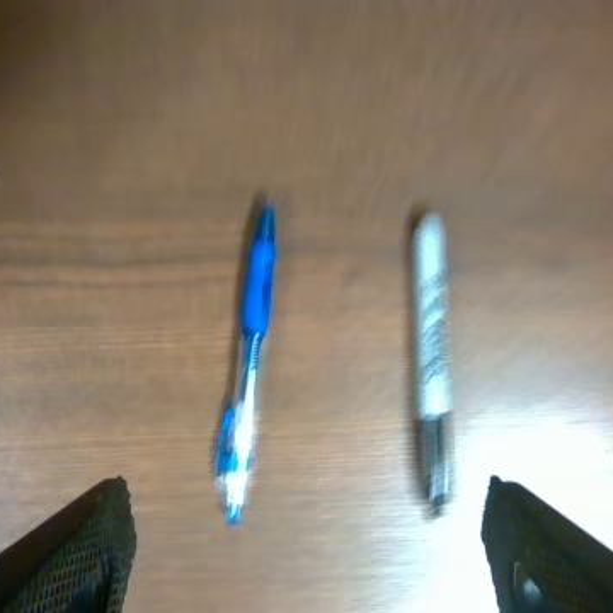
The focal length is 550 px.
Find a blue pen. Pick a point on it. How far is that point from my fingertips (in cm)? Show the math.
Where the fingertips would meet: at (310, 508), depth ≈ 9.5 cm
Blue pen: at (235, 458), depth ≈ 25.1 cm
Forward = object depth - fingertip depth = 25.1 - 9.5 = 15.6 cm
Right of the fingertips ≈ -3.4 cm
Down from the fingertips ≈ 3.5 cm
Total distance = sqrt(forward^2 + right^2 + down^2) = sqrt(15.6^2 + (-3.4)^2 + 3.5^2) = 16.3 cm
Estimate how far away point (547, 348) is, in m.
0.255
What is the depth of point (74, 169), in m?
0.237
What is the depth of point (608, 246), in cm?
25.0
